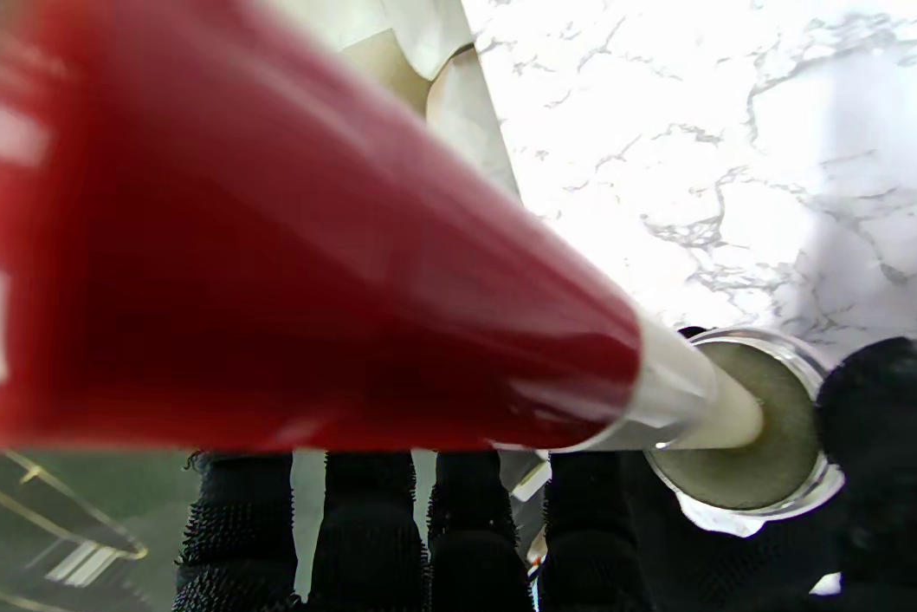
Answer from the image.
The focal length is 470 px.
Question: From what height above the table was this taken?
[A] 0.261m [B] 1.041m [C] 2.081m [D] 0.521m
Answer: [A]

